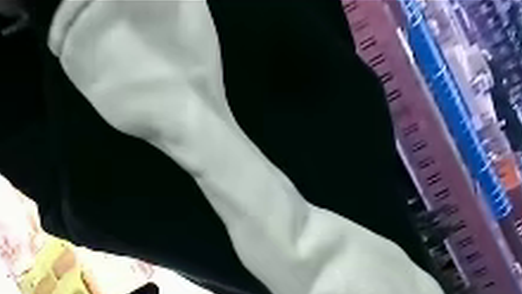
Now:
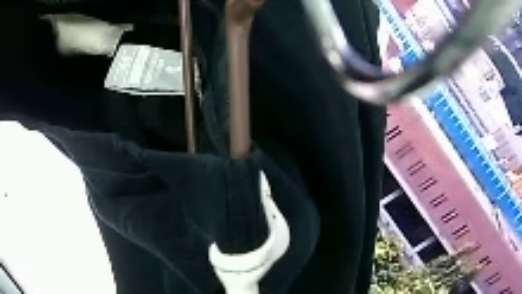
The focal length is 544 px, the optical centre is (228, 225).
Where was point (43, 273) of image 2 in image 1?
out of view
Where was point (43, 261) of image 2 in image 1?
out of view
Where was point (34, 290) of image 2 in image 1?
out of view
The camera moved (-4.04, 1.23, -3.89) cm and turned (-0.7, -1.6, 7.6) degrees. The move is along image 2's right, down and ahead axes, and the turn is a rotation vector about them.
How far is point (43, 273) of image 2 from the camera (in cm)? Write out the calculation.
In image 1: out of view, so can't triangulate
Depth by eye ≈ 43.2 cm
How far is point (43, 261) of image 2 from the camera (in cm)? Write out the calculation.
In image 1: out of view, so can't triangulate
Depth by eye ≈ 43.0 cm
